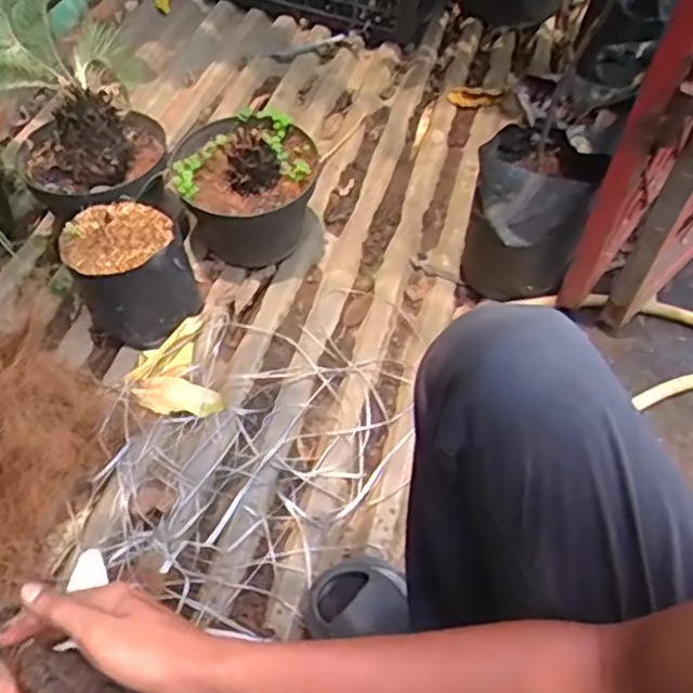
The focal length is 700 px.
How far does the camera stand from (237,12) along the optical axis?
1570 mm

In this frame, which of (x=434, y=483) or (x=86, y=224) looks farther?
(x=86, y=224)

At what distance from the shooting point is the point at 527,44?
156.5 centimetres

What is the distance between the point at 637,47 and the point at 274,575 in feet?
3.369

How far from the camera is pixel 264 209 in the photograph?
979 millimetres

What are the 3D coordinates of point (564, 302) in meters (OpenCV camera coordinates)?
(0.321, -0.065, 1.027)

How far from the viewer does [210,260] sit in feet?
3.537

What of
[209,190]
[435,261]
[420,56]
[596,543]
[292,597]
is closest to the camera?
[596,543]

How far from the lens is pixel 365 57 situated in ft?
4.929

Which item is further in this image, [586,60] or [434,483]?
[586,60]

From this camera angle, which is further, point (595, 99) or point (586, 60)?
point (586, 60)

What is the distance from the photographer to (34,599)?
16.70 inches

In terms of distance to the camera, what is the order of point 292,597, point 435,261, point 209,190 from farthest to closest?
point 435,261 > point 209,190 > point 292,597

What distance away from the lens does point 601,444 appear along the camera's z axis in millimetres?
418

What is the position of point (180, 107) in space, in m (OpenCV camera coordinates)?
(-0.326, -0.468, 1.368)

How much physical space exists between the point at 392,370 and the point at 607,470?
56.9 cm

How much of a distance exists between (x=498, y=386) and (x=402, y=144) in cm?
99.7

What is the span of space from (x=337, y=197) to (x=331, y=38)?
506 millimetres

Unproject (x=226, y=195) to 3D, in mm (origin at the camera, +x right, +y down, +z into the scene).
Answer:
(-174, -219, 1013)

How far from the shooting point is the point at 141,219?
3.090 feet

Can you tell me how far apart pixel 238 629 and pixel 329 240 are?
62.8cm

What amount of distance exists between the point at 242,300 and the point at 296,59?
27.35 inches

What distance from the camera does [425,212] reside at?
1.204 m
